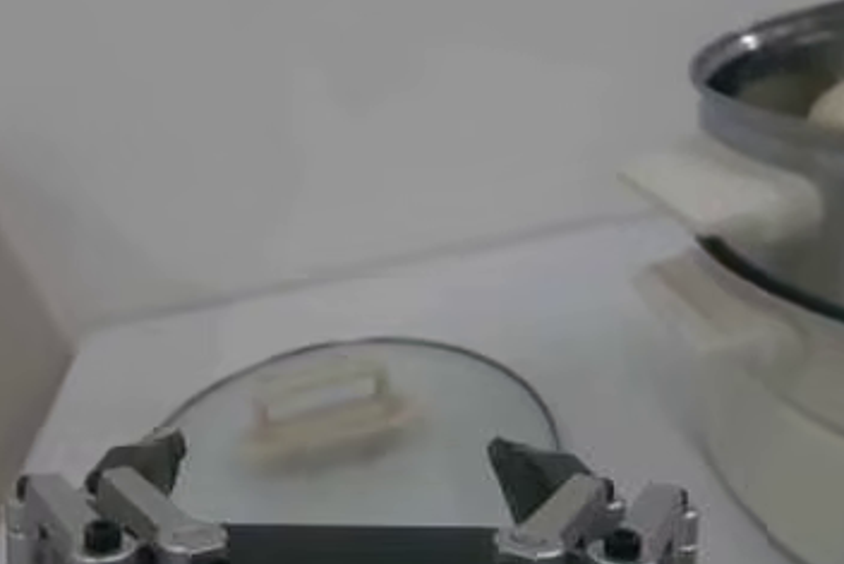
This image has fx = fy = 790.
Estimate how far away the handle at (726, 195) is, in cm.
32.0
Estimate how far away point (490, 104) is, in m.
0.686
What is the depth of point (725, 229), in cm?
29.5
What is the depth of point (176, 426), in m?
0.572
